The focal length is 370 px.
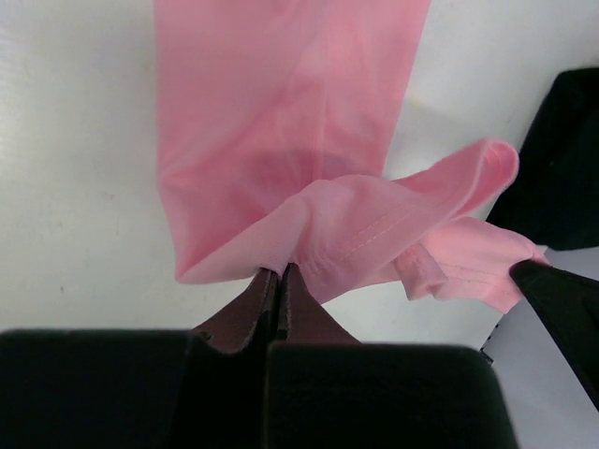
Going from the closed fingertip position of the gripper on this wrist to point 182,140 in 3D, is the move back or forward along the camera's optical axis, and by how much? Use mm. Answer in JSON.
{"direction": "forward", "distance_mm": 96}

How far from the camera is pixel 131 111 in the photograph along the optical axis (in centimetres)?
22.3

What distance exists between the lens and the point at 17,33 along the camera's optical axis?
0.18 meters

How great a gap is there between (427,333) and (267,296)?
51.2 centimetres

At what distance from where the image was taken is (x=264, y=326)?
3.27 inches

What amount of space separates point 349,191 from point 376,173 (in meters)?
0.20

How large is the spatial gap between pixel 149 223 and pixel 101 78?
9.9cm

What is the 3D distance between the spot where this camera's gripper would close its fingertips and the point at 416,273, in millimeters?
76

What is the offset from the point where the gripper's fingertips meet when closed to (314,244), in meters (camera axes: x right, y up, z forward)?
(0.013, 0.010, 0.003)

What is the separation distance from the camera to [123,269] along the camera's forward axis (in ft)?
0.88

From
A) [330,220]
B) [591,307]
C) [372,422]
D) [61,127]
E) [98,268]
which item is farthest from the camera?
[98,268]

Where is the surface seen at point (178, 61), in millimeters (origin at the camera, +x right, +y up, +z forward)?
(-73, 101, 221)

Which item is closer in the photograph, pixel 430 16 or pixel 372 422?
pixel 372 422

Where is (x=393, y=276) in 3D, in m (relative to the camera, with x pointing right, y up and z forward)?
(0.049, -0.026, 0.189)

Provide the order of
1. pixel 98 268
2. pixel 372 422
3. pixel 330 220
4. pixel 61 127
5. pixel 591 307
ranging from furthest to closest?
pixel 98 268, pixel 61 127, pixel 591 307, pixel 330 220, pixel 372 422

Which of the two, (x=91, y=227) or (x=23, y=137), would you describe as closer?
(x=23, y=137)

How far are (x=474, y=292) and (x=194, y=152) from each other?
200 millimetres

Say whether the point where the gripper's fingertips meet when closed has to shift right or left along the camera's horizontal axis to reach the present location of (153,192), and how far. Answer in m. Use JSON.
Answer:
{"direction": "left", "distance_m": 0.094}

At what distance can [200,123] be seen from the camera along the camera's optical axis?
0.803 feet

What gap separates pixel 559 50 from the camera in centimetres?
38.8

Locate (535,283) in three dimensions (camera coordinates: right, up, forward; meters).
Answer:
(0.131, -0.032, 0.200)

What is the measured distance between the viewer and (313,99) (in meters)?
0.28

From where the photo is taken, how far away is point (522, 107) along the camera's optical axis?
40.3 centimetres

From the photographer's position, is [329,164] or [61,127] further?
[329,164]

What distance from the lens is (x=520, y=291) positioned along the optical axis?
0.675 feet

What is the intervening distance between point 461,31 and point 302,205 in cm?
27.1

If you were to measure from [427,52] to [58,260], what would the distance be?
1.066 ft
